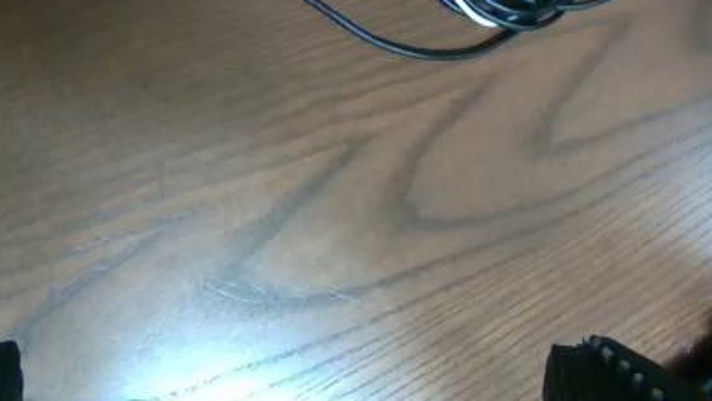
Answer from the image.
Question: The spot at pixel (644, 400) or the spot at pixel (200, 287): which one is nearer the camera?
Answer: The spot at pixel (644, 400), by the look of it.

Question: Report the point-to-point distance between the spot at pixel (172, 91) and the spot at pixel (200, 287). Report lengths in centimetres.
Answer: roughly 9.2 centimeters

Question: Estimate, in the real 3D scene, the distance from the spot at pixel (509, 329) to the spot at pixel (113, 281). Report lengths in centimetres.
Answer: The distance is about 21.0 centimeters.

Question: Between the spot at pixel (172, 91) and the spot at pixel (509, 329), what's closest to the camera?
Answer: The spot at pixel (172, 91) is in front.

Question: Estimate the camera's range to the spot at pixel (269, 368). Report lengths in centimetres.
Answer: 28.9 centimeters or so.

